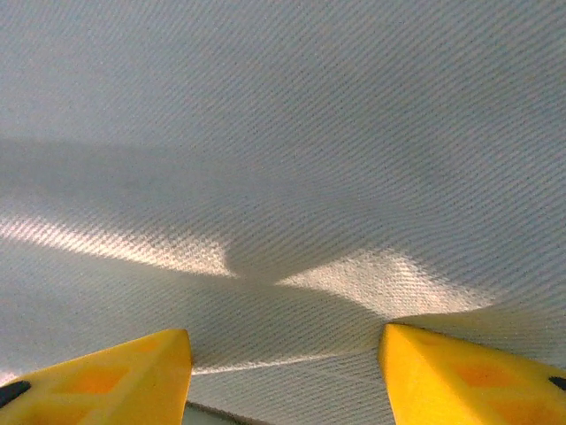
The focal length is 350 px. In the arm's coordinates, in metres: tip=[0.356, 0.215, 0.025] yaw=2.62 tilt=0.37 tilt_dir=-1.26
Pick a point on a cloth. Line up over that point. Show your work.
Cloth: at (276, 179)
Where the gripper would land: (288, 343)
Error right in the picture ≈ -0.003 m
Error up in the picture ≈ 0.044 m
Picture right, in the arm's axes = (cos(yaw), sin(yaw)) = (cos(2.62), sin(2.62)) = (-0.867, 0.498)
Picture up, in the arm's axes = (-sin(yaw), cos(yaw)) = (-0.498, -0.867)
Move = error right × picture right + error up × picture up = -0.003 × (-0.867, 0.498) + 0.044 × (-0.498, -0.867) = (-0.019, -0.040) m
Goal = tip + move = (0.356, 0.215) + (-0.019, -0.040) = (0.337, 0.175) m
Distance to move = √((-0.019)² + (-0.040)²) = 0.044 m
Lined up before the move (within 0.02 m)? 0.044 ≥ 0.02, so no
